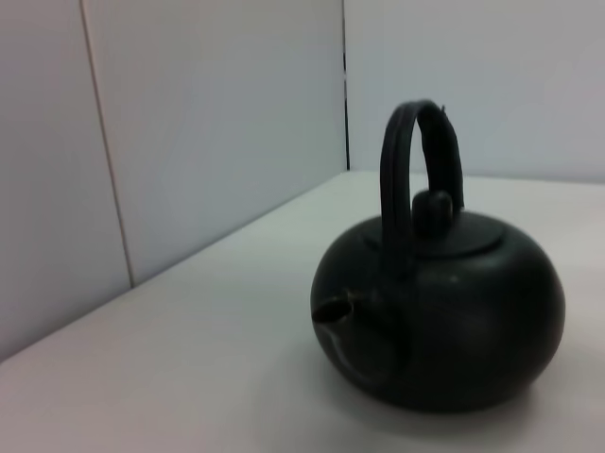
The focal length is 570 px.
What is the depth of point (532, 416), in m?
0.293
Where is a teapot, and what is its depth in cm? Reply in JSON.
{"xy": [454, 326], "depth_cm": 26.5}
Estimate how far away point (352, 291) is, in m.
0.284
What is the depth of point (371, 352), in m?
0.256
